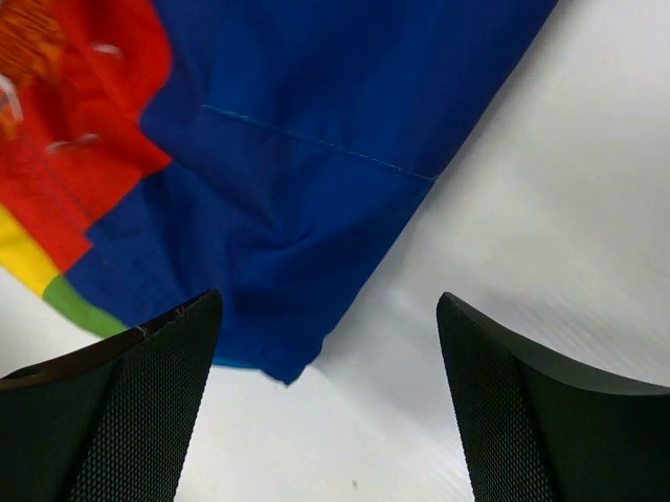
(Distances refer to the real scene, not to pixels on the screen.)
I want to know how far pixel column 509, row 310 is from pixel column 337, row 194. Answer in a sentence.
That's roughly 3.7 inches.

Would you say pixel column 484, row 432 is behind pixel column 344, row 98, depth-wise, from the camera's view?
No.

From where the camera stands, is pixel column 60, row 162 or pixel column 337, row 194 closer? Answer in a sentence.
It's pixel column 337, row 194.

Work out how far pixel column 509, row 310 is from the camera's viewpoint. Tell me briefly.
7.2 inches or so.

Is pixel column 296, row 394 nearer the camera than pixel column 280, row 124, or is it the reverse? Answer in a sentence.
It's pixel column 280, row 124.

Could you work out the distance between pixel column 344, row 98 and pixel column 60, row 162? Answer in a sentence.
It comes to 6.3 inches.

